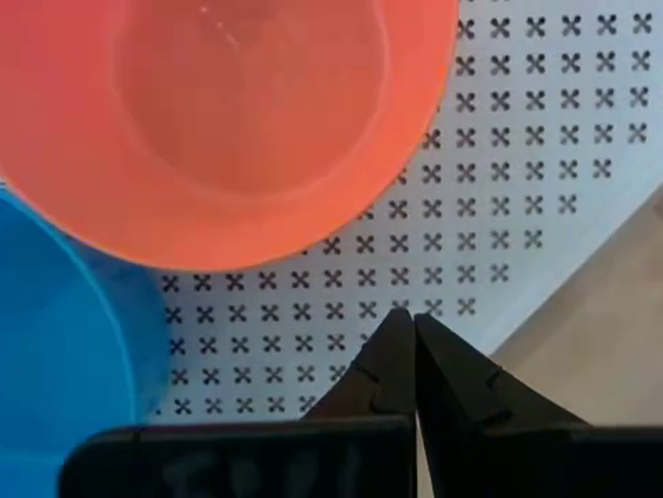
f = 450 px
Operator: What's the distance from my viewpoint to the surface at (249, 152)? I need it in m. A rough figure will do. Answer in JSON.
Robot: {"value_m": 0.15}
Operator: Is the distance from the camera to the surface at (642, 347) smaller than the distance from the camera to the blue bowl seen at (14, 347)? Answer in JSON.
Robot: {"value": true}
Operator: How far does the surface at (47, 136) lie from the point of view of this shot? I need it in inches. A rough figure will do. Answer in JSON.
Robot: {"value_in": 5}
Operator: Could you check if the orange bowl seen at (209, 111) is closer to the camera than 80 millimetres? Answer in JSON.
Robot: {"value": false}
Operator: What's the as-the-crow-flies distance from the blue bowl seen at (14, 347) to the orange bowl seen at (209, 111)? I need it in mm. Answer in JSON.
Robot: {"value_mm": 109}
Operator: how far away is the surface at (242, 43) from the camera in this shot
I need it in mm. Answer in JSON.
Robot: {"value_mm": 142}
